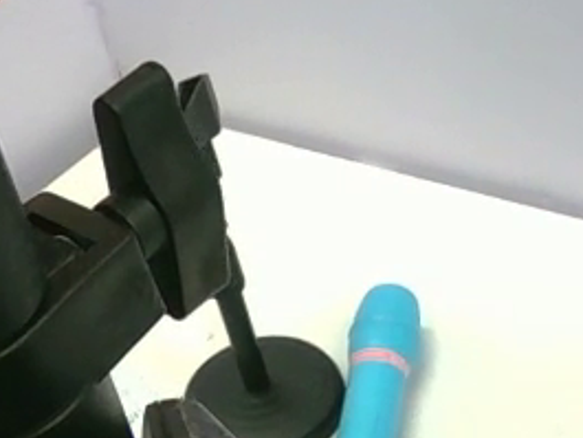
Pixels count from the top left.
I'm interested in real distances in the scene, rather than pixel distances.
> Now find how far the point at [295, 419] is from the point at [551, 148].
276 mm.
> The point at [432, 148] farther than the point at [581, 395] by?
190 mm.
> Estimate the distance that separates the point at [432, 148] and the point at [581, 395].
258 mm.
> Check which of the point at [155, 25] and the point at [551, 148] is farther from the camera.
The point at [155, 25].
> Give me the depth of the point at [3, 80].
913 mm.
> Find the real distance, not the image one, between the point at [3, 80] and the point at [368, 278].
417 mm.
> What's the z-distance of the point at [295, 419] from the camera?
622 mm.
